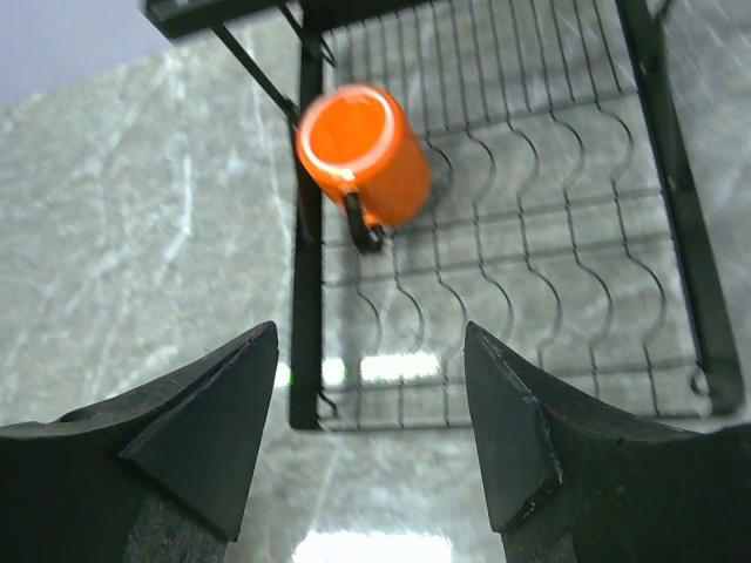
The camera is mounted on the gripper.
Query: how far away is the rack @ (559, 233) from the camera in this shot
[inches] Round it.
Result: Approximately 15 in.
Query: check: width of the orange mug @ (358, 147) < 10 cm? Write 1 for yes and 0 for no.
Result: 1
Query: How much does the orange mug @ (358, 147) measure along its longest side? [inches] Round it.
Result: Approximately 5 in.
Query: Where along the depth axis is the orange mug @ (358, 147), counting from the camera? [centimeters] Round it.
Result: Approximately 33 cm.
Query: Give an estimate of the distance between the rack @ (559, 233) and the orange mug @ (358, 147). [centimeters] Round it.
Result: Approximately 18 cm.
